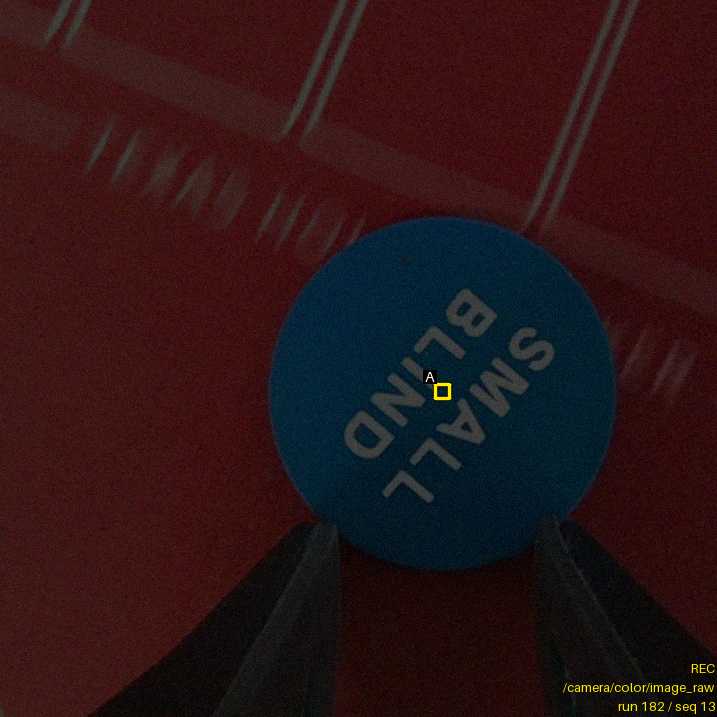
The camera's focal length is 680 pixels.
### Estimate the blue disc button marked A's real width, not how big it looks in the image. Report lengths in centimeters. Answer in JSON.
{"result_cm": 4.6}

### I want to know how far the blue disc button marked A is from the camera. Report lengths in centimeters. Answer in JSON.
{"result_cm": 9.1}

